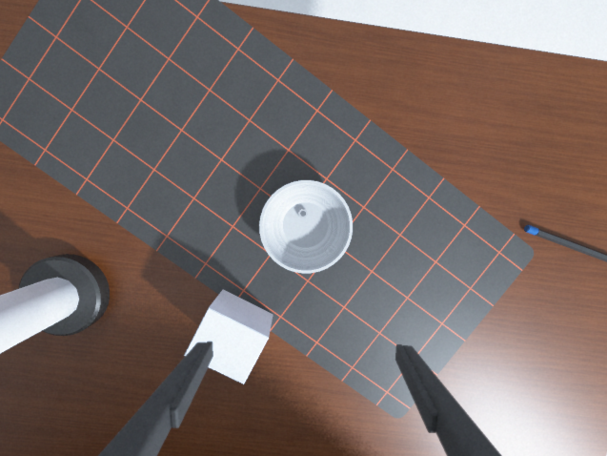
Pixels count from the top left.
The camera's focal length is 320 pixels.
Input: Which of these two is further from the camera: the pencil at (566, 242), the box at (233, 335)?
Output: Seen from the camera, of the pencil at (566, 242) and the box at (233, 335) the further one is the pencil.
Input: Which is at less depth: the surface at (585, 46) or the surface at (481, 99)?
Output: Between the surface at (481, 99) and the surface at (585, 46), the nearer to the camera turns out to be the surface at (481, 99).
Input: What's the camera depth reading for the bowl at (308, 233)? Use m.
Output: The bowl at (308, 233) is at a depth of 0.367 m.
